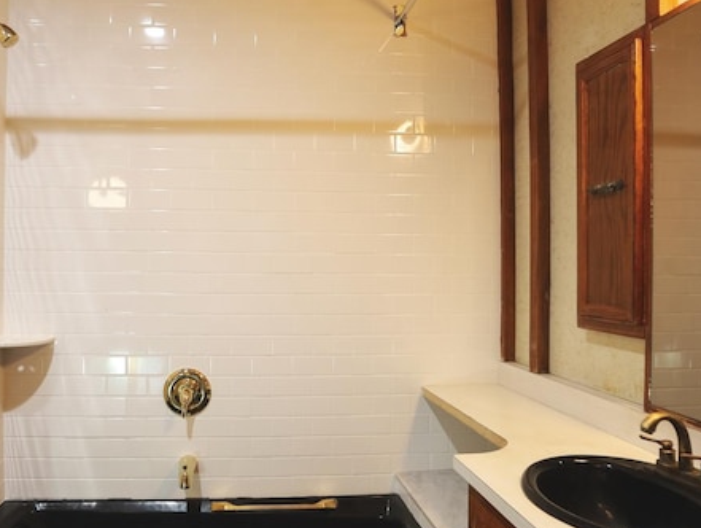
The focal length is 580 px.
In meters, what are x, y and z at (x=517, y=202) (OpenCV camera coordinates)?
(0.67, -0.25, 2.33)

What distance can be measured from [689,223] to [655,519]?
0.67 metres

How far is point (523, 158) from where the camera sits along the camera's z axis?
90.1 inches

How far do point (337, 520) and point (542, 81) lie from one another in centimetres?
179

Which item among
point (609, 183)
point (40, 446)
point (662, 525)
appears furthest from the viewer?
point (40, 446)

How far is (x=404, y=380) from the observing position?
91.5 inches

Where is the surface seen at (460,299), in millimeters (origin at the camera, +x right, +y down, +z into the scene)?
(448, 146, 2361)

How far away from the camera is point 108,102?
2.24 meters

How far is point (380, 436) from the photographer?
231 cm

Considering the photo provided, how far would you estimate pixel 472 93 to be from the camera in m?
2.37

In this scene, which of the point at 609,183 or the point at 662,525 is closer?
the point at 662,525

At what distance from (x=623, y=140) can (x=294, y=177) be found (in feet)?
3.90

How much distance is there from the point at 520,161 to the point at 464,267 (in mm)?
478

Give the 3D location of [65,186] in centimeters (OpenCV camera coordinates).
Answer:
(-107, -29, 222)

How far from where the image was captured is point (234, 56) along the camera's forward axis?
2.28 metres

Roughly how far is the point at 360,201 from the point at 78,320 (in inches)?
45.9

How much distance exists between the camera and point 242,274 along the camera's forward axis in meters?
2.26

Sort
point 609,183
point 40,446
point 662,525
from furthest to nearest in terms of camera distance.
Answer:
point 40,446, point 609,183, point 662,525

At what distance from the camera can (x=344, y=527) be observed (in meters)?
2.17

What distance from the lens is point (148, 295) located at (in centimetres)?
224

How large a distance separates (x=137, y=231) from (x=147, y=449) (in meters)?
0.83

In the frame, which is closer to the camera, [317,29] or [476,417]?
[476,417]

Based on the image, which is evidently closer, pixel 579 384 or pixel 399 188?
pixel 579 384
